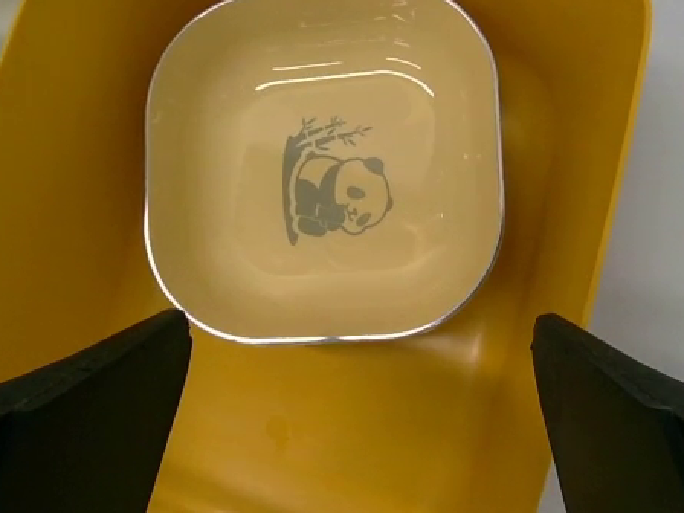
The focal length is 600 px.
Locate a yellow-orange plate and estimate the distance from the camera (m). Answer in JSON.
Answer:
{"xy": [324, 161], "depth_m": 0.262}

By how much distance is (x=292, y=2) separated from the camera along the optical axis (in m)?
0.24

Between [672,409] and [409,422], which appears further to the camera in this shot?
[409,422]

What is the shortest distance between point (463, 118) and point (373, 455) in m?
0.16

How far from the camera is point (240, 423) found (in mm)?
298

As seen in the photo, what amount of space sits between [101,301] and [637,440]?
26.0 cm

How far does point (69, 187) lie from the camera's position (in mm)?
255

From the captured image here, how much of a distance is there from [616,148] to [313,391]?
182 mm

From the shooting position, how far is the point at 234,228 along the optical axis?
26.4 centimetres

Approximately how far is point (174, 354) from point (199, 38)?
15.7 centimetres

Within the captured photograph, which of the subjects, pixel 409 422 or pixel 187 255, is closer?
pixel 187 255

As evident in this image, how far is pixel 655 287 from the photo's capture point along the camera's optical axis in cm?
27.1

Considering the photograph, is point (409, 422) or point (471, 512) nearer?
point (471, 512)

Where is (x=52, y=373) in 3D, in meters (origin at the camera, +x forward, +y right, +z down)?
(0.103, -0.048, 0.019)

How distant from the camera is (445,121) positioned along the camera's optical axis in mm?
241

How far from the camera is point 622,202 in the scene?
0.28m

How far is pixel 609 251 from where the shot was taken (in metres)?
0.28

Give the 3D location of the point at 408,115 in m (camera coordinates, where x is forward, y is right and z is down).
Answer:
(0.249, 0.028, -0.059)
